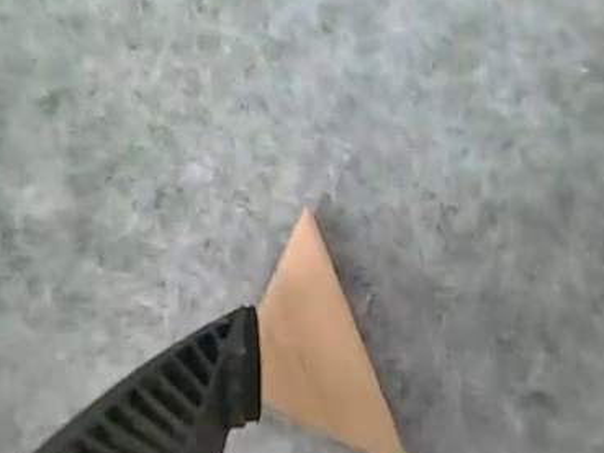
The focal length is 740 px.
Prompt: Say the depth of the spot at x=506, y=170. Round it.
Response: 14 centimeters or so.

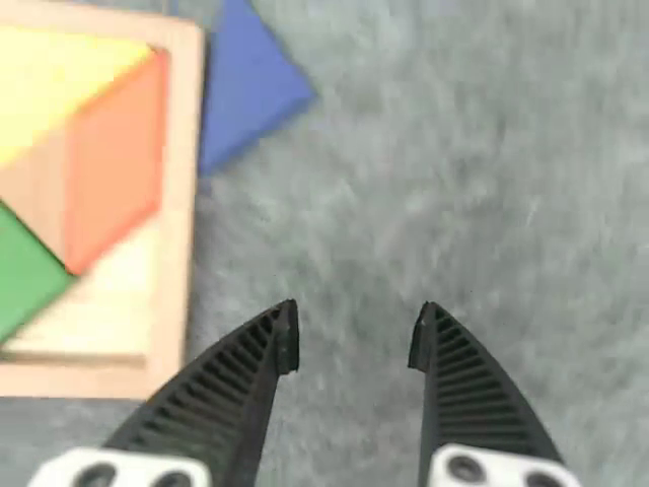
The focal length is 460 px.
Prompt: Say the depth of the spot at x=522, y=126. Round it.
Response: 18 centimeters or so.

